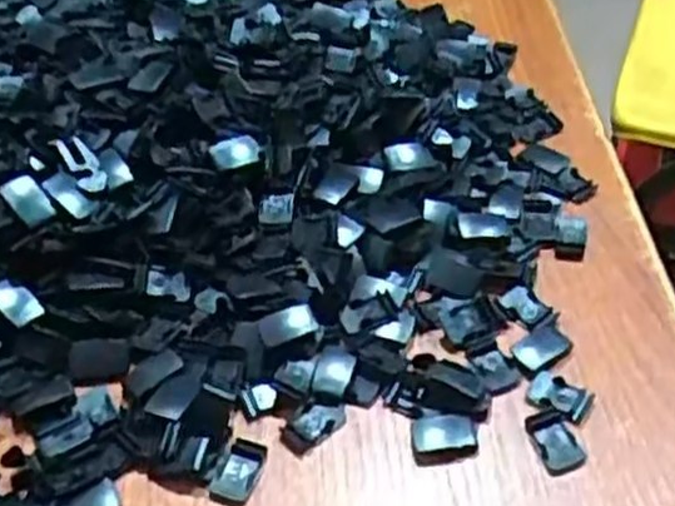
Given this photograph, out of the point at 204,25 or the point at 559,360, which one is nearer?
the point at 559,360

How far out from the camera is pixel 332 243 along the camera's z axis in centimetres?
35.1

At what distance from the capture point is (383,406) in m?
0.316

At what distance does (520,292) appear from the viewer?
34.4 cm

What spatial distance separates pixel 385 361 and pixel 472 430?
1.44 inches

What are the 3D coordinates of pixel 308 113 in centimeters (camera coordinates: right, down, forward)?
(-1.2, -5.6, 38.5)

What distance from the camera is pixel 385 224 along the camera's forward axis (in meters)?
0.360

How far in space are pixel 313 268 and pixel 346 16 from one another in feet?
0.507

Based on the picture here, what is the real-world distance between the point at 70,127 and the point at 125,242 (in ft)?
0.182

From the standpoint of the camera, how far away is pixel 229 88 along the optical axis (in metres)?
0.388

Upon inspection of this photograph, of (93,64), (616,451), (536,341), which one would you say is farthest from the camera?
(93,64)

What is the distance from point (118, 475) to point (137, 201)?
100 mm

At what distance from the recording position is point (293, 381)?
320 millimetres

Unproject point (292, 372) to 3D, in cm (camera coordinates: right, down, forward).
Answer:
(-1.5, 3.9, 32.1)

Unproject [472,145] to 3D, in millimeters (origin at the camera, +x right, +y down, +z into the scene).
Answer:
(56, -44, 392)

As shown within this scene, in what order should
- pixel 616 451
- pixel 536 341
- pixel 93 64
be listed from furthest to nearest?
pixel 93 64 > pixel 536 341 > pixel 616 451

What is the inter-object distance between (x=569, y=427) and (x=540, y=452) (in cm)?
1.3

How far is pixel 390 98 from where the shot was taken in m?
0.398

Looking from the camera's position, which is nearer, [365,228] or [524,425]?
[524,425]

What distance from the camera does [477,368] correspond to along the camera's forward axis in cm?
32.0

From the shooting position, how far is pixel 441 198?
37.2 cm

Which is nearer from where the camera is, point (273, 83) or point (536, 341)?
point (536, 341)

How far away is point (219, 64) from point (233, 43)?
0.016 m
